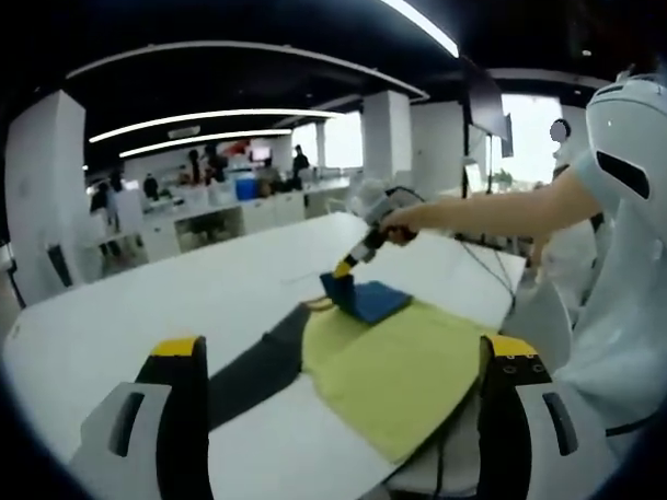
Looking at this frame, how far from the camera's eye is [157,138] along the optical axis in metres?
4.228

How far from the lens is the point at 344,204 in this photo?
100.99 inches

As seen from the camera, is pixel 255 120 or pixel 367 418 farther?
pixel 255 120

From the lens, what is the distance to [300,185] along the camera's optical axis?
9.584ft

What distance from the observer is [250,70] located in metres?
2.589

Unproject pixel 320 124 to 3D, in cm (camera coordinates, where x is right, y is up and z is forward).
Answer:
(-38.6, 345.8, 573.4)

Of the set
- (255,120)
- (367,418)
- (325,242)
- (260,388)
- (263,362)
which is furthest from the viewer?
(255,120)

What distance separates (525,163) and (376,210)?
4.414m

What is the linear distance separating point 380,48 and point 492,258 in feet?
10.902

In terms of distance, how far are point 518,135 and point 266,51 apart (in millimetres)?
4346

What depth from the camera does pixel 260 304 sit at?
60.7cm

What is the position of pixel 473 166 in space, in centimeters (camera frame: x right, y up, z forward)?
(73.2, 43.0, 99.8)

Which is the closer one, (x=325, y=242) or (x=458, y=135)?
(x=325, y=242)

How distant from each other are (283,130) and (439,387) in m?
6.961

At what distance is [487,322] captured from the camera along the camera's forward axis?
1.469ft

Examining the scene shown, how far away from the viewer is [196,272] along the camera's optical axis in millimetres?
799

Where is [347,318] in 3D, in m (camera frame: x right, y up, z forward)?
(0.033, -0.163, 0.533)

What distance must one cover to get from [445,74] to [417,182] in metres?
2.647

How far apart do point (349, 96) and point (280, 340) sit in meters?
5.223

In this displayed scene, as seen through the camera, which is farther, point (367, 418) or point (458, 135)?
point (458, 135)

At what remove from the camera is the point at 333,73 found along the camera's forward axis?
307.3 cm

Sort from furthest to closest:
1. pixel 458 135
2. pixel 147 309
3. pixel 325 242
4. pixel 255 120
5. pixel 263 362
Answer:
pixel 255 120 > pixel 458 135 > pixel 325 242 > pixel 147 309 > pixel 263 362

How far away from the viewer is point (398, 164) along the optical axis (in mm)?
4316
